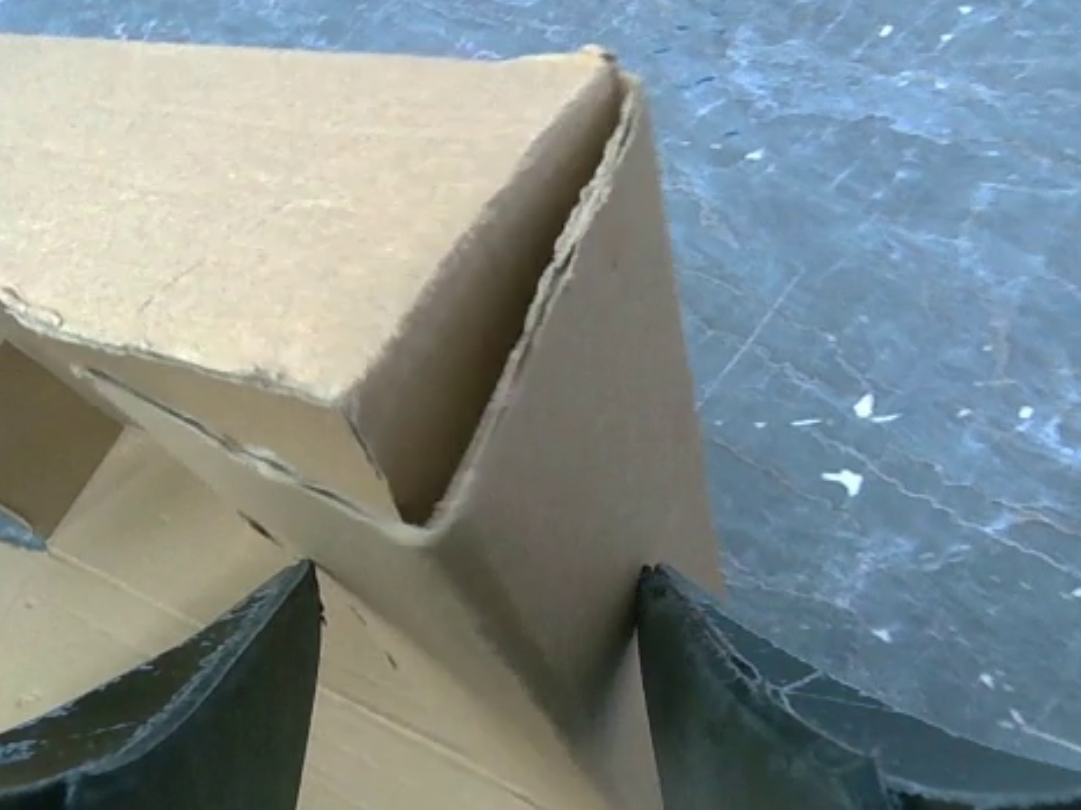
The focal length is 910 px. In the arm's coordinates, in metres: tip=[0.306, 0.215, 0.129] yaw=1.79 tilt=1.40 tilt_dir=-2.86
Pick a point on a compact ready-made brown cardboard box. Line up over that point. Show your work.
Compact ready-made brown cardboard box: at (226, 312)
Where the gripper would land: (475, 585)
Error right in the image: about -0.006 m
Error up in the image: about 0.006 m
Image right, in the arm's axes = (cos(yaw), sin(yaw)) = (cos(1.79), sin(1.79)) = (-0.217, 0.976)
Image up, in the arm's axes = (-sin(yaw), cos(yaw)) = (-0.976, -0.217)
Move = error right * image right + error up * image up = -0.006 * (-0.217, 0.976) + 0.006 * (-0.976, -0.217) = (-0.005, -0.007) m
New position = tip + move = (0.306, 0.215) + (-0.005, -0.007) = (0.301, 0.208) m
Distance to move = sqrt((-0.005)^2 + (-0.007)^2) = 0.009 m
Already lined up (within 0.02 m)? 0.009 < 0.02, so yes
